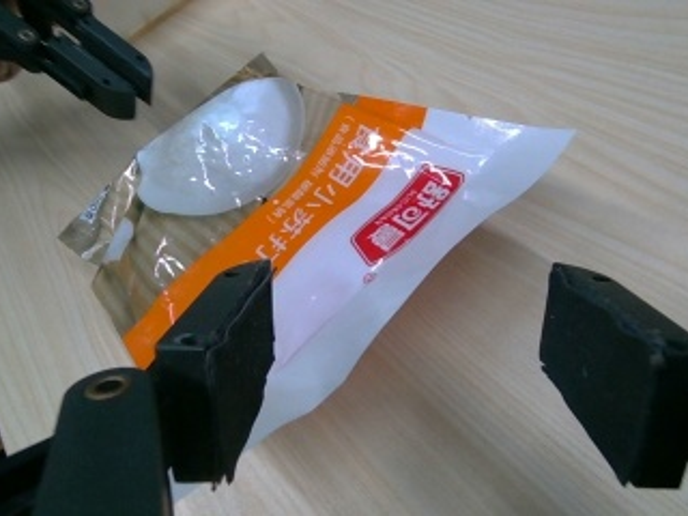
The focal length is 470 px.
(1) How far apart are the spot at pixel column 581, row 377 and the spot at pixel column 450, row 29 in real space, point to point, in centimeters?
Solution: Approximately 24.2 centimetres.
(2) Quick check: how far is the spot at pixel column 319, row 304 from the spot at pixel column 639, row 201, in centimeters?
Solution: Approximately 13.0 centimetres.
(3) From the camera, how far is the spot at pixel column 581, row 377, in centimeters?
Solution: Approximately 8.3 centimetres.
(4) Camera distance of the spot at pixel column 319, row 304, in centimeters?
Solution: Approximately 15.6 centimetres.
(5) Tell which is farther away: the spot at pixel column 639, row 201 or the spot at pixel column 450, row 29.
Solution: The spot at pixel column 450, row 29.
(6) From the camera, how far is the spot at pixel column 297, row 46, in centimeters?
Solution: Approximately 30.2 centimetres.
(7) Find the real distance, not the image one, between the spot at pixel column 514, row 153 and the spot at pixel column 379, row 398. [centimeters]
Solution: Approximately 10.0 centimetres.
